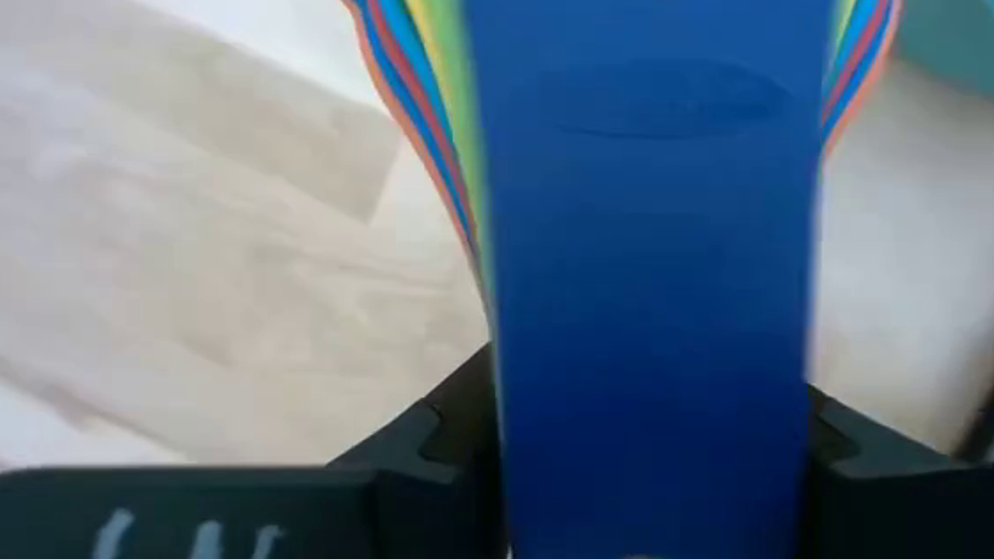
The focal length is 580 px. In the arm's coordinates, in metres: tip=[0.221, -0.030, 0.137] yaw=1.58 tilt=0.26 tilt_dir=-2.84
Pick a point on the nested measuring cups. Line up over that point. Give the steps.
Nested measuring cups: pixel (645, 160)
Going straight down, the gripper lands at: (596, 350)
Gap right in the picture: about 0.003 m
Gap up in the picture: about 0.034 m
Picture right, in the arm's axes = (cos(yaw), sin(yaw)) = (cos(1.58), sin(1.58)) = (-0.009, 1.000)
Picture up, in the arm's axes = (-sin(yaw), cos(yaw)) = (-1.000, -0.009)
Move = gap right * picture right + gap up * picture up = 0.003 * (-0.009, 1.000) + 0.034 * (-1.000, -0.009) = (-0.034, 0.003) m
New position = tip + move = (0.221, -0.030) + (-0.034, 0.003) = (0.187, -0.027) m
Length of the move = sqrt((-0.034)^2 + 0.003^2) = 0.034 m
Lined up before moving (within 0.02 m)? 0.034 >= 0.02, so no
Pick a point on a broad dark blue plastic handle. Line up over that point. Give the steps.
Broad dark blue plastic handle: pixel (645, 212)
Going straight down, the gripper lands at: (596, 350)
Gap right in the picture: about 0.003 m
Gap up in the picture: about 0.028 m
Picture right, in the arm's axes = (cos(yaw), sin(yaw)) = (cos(1.58), sin(1.58)) = (-0.009, 1.000)
Picture up, in the arm's axes = (-sin(yaw), cos(yaw)) = (-1.000, -0.009)
Move = gap right * picture right + gap up * picture up = 0.003 * (-0.009, 1.000) + 0.028 * (-1.000, -0.009) = (-0.028, 0.003) m
New position = tip + move = (0.221, -0.030) + (-0.028, 0.003) = (0.193, -0.027) m
Length of the move = sqrt((-0.028)^2 + 0.003^2) = 0.028 m
Lined up before moving (within 0.02 m)? 0.028 >= 0.02, so no
